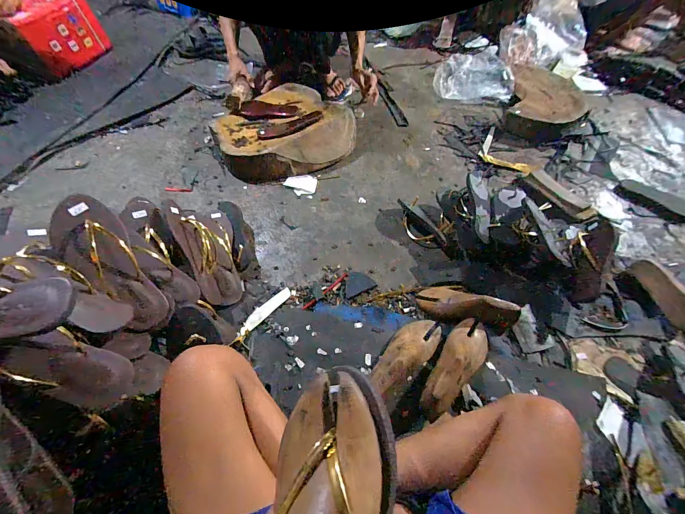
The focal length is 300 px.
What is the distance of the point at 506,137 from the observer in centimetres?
115.0

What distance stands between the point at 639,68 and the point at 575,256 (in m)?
1.162

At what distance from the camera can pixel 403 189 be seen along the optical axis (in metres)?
0.979

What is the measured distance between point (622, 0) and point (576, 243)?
1.433 metres

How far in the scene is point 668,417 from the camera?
22.03 inches

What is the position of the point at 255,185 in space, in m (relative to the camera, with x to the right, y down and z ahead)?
(-0.281, -0.230, 0.976)

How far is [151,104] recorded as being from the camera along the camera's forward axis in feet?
4.221

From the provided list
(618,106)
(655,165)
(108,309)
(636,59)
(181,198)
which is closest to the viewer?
(108,309)

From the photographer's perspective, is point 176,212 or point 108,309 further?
point 176,212

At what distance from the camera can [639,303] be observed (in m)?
0.748

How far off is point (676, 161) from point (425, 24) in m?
1.129

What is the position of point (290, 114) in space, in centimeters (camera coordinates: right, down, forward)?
(-19.2, -52.5, 111.0)

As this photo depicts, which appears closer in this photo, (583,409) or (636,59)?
(583,409)

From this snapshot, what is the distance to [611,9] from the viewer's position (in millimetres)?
1374

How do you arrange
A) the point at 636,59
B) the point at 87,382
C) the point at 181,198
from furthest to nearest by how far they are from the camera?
the point at 636,59, the point at 181,198, the point at 87,382

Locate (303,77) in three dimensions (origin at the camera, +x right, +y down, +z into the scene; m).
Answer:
(-0.165, -0.766, 1.285)

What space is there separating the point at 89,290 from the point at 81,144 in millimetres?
915

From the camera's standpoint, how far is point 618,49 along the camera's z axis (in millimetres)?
1420

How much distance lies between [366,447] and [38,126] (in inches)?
62.29

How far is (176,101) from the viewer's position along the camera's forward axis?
4.208 feet

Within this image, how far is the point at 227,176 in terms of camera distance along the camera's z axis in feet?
3.280

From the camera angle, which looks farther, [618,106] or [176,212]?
[618,106]

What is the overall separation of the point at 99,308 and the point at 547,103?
4.781ft
